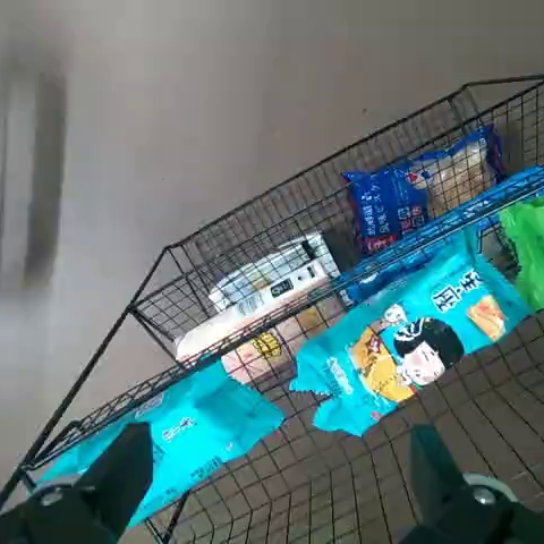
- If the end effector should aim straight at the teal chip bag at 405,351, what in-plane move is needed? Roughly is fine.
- 53 mm to the right, then 13 mm up
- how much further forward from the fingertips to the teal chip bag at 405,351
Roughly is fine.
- 48 mm
